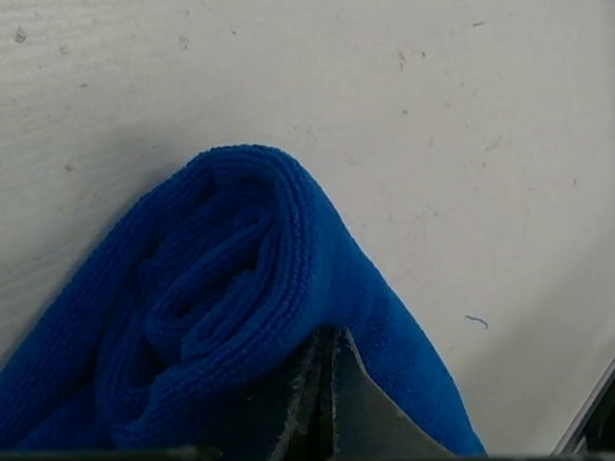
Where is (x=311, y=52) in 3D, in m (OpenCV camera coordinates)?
(0.002, -0.061, 0.193)

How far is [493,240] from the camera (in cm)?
28.3

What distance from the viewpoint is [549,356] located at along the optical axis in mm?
341

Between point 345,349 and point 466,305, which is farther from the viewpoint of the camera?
point 466,305

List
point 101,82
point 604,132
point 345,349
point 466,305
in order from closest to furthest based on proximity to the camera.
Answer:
point 345,349 → point 101,82 → point 466,305 → point 604,132

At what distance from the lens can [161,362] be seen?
0.470ft

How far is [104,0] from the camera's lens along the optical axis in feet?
0.479

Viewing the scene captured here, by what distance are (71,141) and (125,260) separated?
3.2cm

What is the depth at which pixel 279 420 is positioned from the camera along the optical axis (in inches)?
3.40

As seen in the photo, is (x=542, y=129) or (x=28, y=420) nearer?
(x=28, y=420)

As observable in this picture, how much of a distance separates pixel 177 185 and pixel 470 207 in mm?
164

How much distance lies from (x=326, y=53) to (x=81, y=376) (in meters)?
0.129

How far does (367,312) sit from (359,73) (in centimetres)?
10.0

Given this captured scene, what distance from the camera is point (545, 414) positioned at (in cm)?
34.1

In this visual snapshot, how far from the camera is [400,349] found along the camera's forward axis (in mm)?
160

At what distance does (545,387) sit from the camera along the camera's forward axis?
339mm

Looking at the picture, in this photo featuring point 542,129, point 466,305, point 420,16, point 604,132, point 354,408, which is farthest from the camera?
point 604,132

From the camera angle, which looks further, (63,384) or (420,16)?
(420,16)

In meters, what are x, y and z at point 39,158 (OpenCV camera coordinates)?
(-0.063, -0.017, 0.138)

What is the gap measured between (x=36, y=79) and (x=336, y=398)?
102mm

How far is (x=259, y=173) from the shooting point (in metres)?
0.140

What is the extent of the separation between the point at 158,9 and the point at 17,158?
0.055m

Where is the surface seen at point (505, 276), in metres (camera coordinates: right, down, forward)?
(0.107, 0.025, 0.294)
